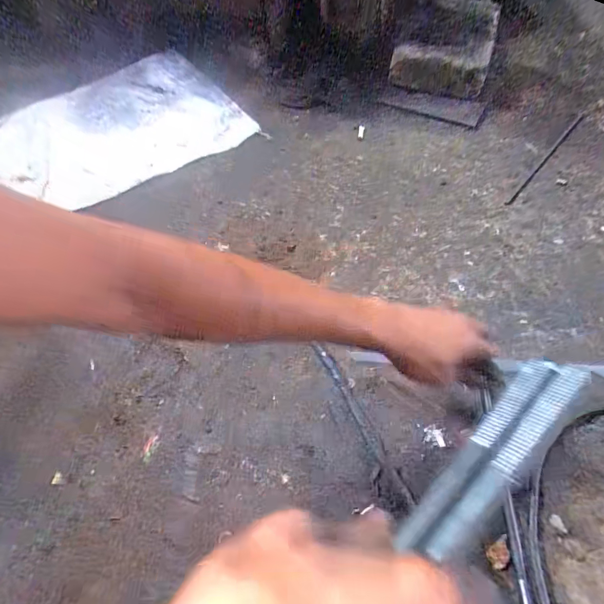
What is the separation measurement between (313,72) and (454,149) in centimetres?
32.2

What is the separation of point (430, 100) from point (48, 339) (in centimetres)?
85.4

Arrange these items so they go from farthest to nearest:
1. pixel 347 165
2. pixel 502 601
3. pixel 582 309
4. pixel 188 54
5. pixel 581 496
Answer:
pixel 188 54, pixel 347 165, pixel 582 309, pixel 581 496, pixel 502 601

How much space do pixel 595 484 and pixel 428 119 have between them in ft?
2.357

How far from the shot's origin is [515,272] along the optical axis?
2.133 ft

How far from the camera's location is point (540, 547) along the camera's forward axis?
0.437 m

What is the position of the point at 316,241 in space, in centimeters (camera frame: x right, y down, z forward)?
(2.5, -10.7, 70.9)

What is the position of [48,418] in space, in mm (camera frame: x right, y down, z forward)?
(-346, 160, 548)

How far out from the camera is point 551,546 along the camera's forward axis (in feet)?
1.441

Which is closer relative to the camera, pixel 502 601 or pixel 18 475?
pixel 502 601

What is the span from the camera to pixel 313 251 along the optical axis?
701 mm

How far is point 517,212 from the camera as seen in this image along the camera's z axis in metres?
0.719

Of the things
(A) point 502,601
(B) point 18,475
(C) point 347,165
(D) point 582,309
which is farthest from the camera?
(C) point 347,165

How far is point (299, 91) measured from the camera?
88.8 cm

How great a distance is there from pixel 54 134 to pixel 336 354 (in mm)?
982

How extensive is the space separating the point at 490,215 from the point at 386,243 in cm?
20.1

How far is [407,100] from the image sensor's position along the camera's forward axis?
862 mm

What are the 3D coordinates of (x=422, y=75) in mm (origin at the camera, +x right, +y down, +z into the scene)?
(250, -468, 831)

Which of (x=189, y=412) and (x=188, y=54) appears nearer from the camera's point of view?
(x=189, y=412)

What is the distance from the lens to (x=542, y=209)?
0.719 meters

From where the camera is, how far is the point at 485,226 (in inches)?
27.71

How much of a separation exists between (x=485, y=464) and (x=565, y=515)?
0.391 metres

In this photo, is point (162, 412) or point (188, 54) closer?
point (162, 412)
